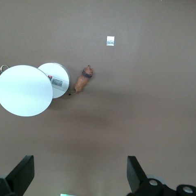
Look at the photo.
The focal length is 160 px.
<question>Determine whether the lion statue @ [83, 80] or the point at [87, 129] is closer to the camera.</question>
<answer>lion statue @ [83, 80]</answer>
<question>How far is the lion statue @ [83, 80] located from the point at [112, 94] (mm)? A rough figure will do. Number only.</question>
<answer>129</answer>
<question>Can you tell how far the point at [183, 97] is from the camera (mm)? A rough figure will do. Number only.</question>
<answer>584</answer>
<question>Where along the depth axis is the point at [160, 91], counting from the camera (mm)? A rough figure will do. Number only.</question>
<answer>575</answer>
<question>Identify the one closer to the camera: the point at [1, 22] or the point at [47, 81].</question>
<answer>point at [47, 81]</answer>
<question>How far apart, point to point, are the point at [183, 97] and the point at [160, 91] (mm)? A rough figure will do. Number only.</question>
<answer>87</answer>
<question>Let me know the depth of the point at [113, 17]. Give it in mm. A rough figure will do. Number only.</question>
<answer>506</answer>
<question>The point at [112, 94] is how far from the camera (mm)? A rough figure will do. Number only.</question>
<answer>573</answer>
